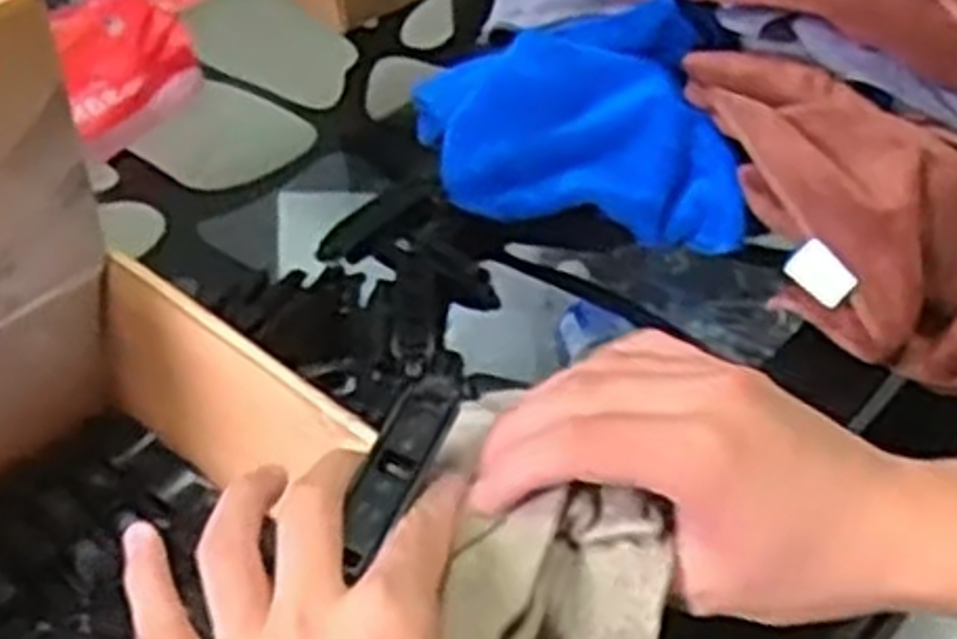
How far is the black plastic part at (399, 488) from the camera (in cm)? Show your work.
Opposite edges: (456, 379), (344, 578)
True span ≈ 7.4 cm
Span in the image = √((456 − 344)² + (578 − 379)²) = 228 px
Focal length ≈ 1320 px
Depth = focal length × true span ÷ span in the image = 1320 × 7.4 ÷ 228 = 42.8 cm
